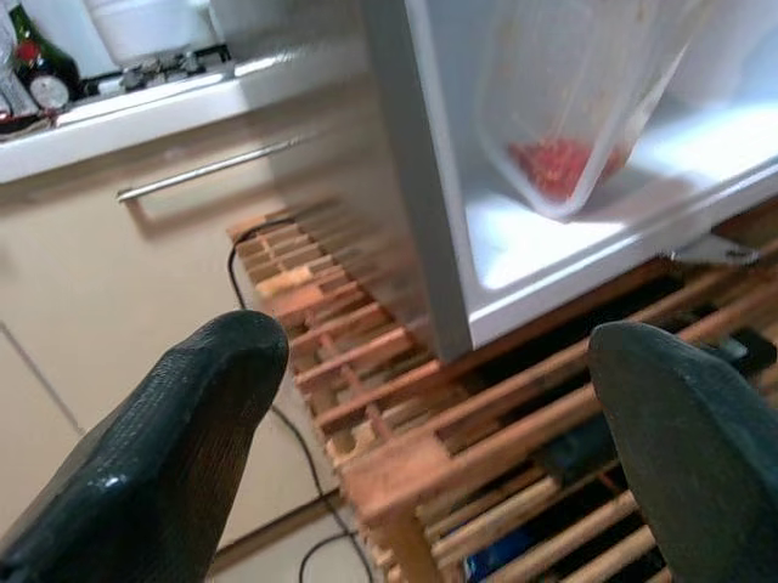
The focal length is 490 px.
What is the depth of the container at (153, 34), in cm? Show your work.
Physical size ≈ 14.8 cm
Opposite edges: (100, 34), (192, 34)
Size in the image = 192 - 100 = 92 px
Distance = focal length · physical size / size in the image = 490 · 14.8 / 92 = 78.8 cm
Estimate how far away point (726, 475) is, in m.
0.061
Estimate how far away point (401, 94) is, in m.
0.225
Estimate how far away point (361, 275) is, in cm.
40.7
